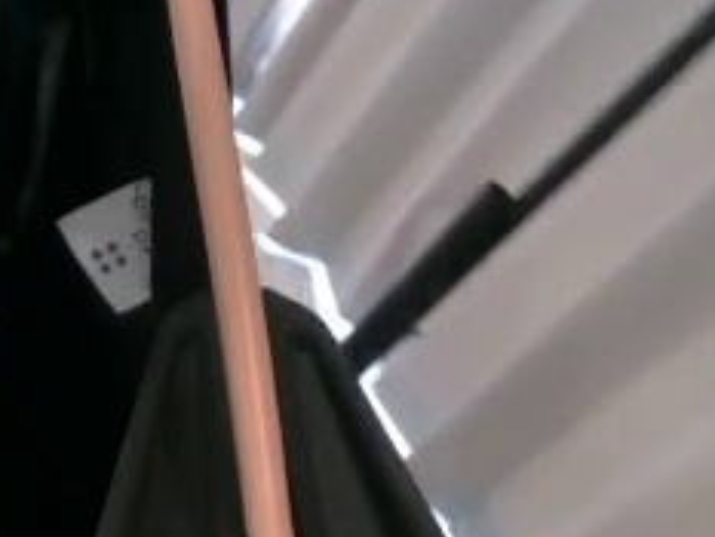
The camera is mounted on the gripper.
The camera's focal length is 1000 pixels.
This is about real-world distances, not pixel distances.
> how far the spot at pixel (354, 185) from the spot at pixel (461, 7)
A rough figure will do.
36cm.
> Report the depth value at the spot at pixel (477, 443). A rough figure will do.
161cm.
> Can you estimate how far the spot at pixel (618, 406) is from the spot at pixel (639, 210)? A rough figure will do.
28cm.
